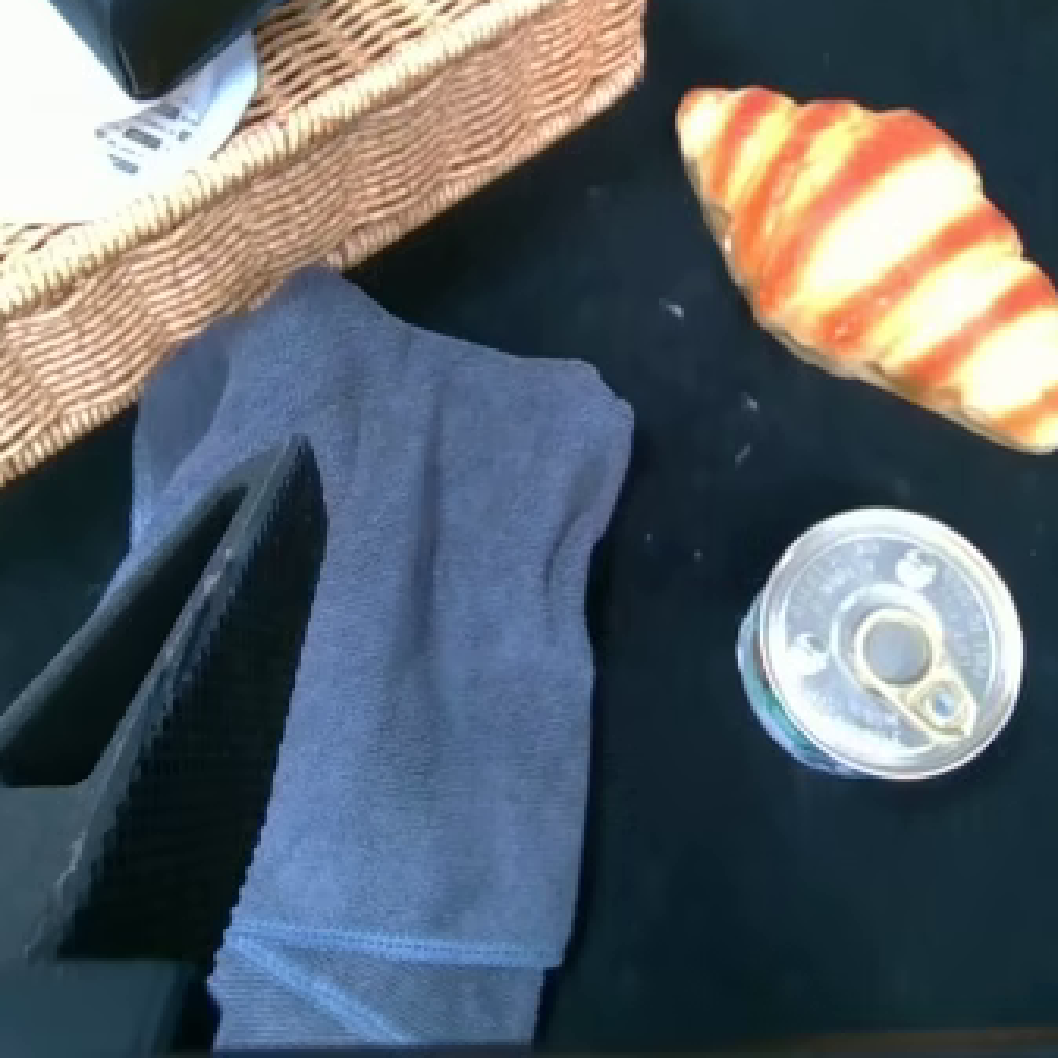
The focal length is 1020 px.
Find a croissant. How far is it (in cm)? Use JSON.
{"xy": [890, 277], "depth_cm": 28.3}
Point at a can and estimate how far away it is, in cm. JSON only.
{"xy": [880, 638], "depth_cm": 24.9}
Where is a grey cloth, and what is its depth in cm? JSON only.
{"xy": [400, 921], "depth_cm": 23.5}
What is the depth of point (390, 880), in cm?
23.6
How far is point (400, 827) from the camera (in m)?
0.239
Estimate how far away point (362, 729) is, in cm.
24.2
